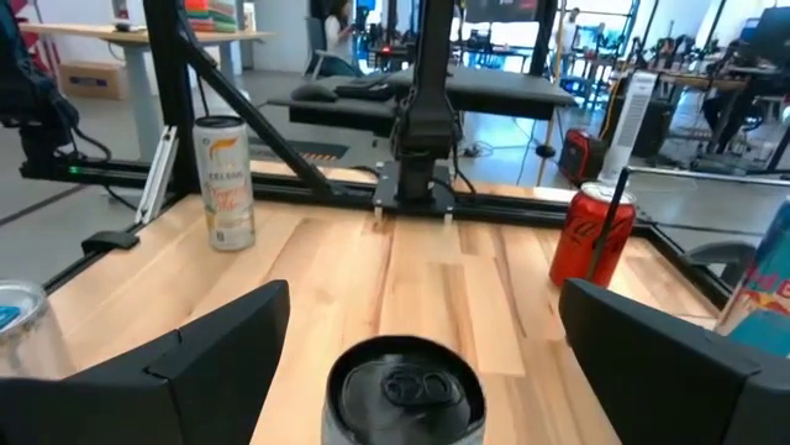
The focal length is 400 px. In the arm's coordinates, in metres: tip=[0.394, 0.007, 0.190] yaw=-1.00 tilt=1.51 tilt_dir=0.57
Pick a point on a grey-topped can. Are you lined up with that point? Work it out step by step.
Grey-topped can: pixel (405, 394)
Where the gripper would land, going straight down: (412, 417)
Gap right in the image: about -0.002 m
Gap up in the image: about 0.007 m
Image right, in the arm's axes = (cos(yaw), sin(yaw)) = (cos(-1.00), sin(-1.00)) = (0.540, -0.841)
Image up, in the arm's axes = (-sin(yaw), cos(yaw)) = (0.841, 0.540)
Move = gap right * image right + gap up * image up = -0.002 * (0.540, -0.841) + 0.007 * (0.841, 0.540) = (0.005, 0.005) m
Target = tip + move = (0.394, 0.007) + (0.005, 0.005) = (0.399, 0.012) m
Distance to move = sqrt(0.005^2 + 0.005^2) = 0.007 m
Lined up (within 0.02 m)? 0.007 < 0.02, so yes
